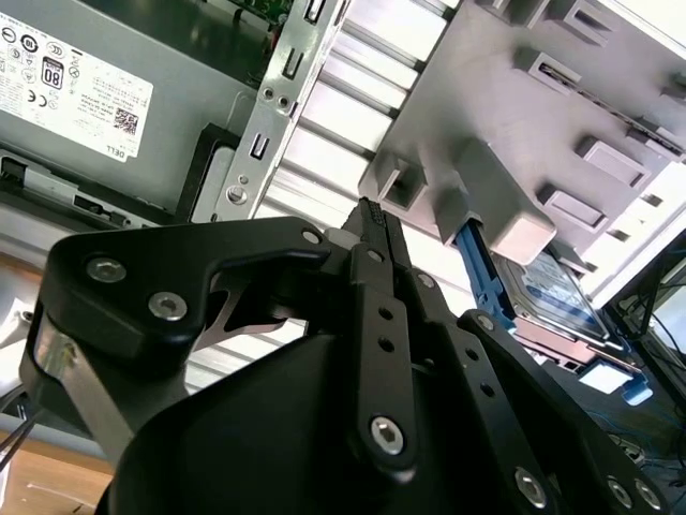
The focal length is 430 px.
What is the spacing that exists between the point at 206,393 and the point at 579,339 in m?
0.256

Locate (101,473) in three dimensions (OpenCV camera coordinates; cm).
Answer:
(-46.0, 41.9, 80.4)

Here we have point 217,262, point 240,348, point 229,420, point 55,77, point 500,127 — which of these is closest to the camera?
point 229,420

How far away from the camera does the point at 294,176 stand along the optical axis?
1.226 ft

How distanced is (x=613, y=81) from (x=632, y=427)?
1.953 meters

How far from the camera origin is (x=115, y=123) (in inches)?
7.67

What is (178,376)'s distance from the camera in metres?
0.076

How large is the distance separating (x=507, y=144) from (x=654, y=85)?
110 mm

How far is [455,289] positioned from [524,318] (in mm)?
184

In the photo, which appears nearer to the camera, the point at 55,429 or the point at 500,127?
the point at 500,127

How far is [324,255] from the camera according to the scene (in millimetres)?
112

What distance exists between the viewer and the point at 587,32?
27.9 centimetres

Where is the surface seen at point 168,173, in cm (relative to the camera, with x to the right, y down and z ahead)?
(-8.4, -4.0, 20.6)

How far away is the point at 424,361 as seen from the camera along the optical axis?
0.329 ft

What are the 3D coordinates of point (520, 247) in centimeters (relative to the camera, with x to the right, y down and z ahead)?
(9.9, -0.4, 23.5)

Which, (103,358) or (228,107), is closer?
(103,358)

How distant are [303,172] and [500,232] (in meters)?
0.192

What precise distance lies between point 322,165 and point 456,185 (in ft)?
0.382

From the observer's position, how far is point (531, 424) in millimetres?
94

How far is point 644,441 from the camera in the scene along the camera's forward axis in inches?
70.94

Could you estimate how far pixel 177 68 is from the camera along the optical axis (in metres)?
0.181

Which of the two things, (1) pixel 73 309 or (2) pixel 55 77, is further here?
(2) pixel 55 77

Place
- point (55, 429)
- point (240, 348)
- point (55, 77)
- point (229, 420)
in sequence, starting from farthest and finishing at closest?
1. point (55, 429)
2. point (240, 348)
3. point (55, 77)
4. point (229, 420)
